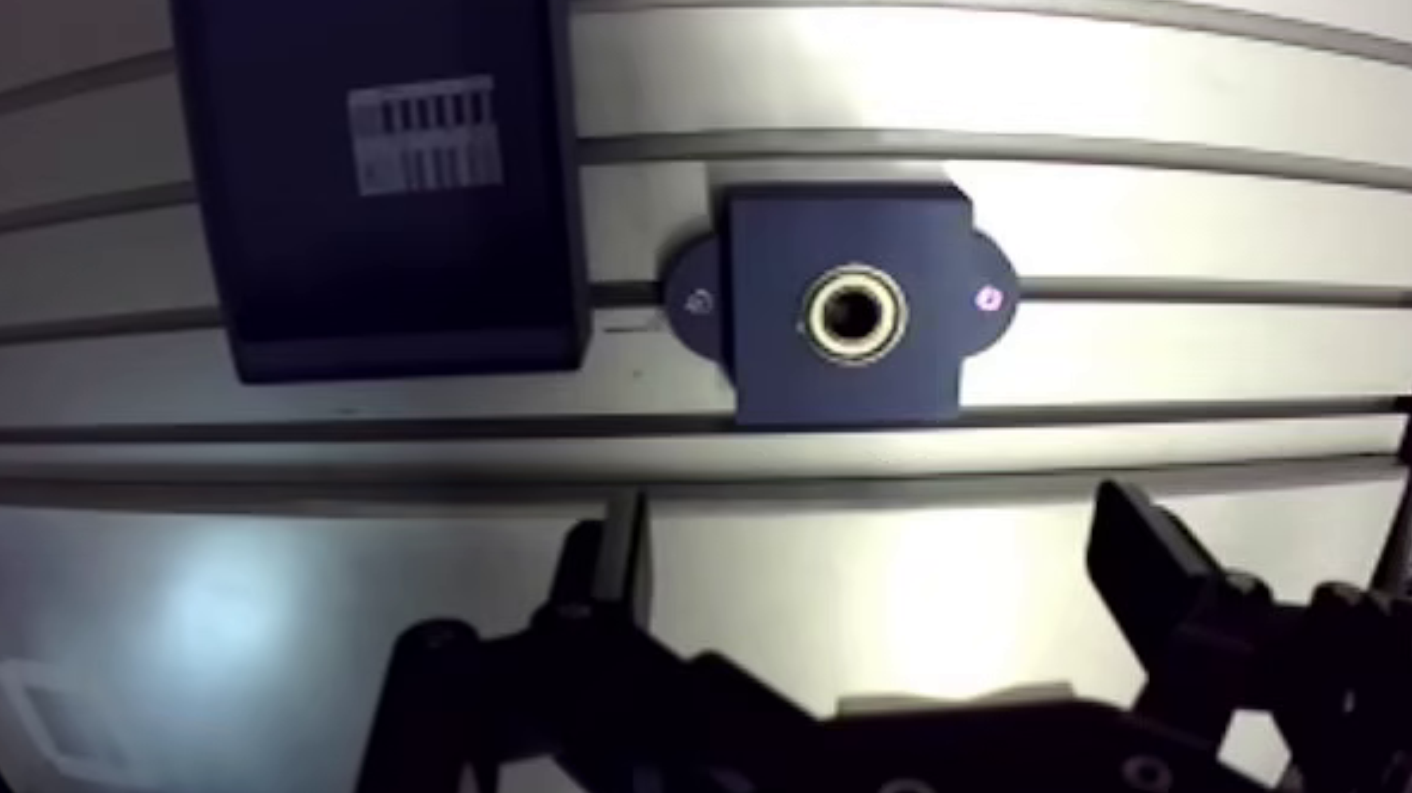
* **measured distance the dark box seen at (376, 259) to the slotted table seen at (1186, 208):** 28.3 centimeters
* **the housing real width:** 7.9 centimeters
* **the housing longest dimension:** 11.8 centimeters
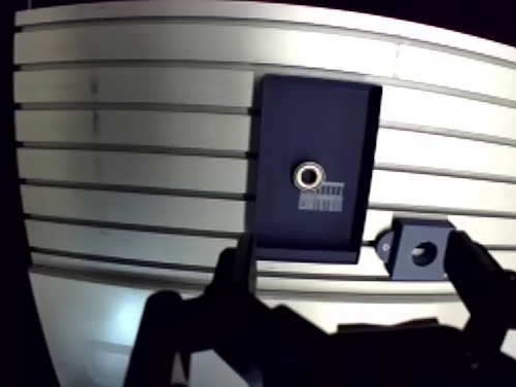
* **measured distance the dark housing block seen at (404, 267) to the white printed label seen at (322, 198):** 13.5 centimeters
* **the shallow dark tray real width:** 14.0 centimeters
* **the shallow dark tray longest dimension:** 20.7 centimeters
